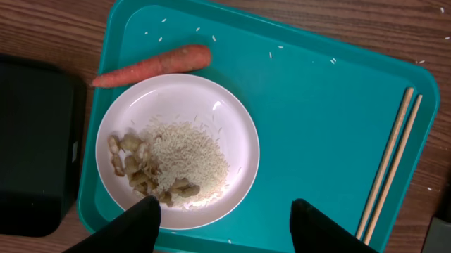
How big is the sideways gap from the hand to the white bowl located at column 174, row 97, and which way? Use inches. A rough figure will do.
Answer: 2 inches to the left
How far are the pincers' tips from the carrot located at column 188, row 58? Use inches. A rough figure will do.
Answer: 7 inches
In this picture, how far from the camera is the white bowl? Use inches. A rough figure will do.
Answer: 10 inches
